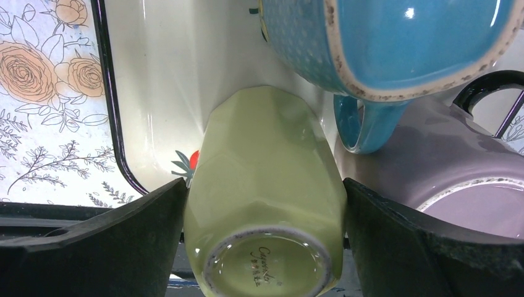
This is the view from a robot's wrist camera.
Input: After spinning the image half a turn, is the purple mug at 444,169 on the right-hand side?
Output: no
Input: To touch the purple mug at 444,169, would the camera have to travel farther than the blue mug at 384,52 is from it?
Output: yes
